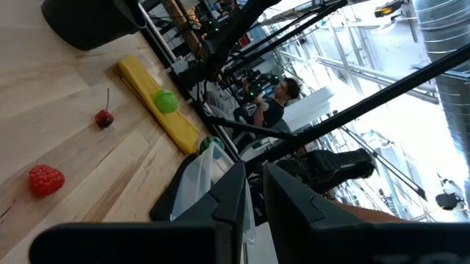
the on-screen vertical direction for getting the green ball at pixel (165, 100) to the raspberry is down
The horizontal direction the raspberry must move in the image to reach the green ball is right.
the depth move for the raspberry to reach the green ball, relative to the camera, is farther
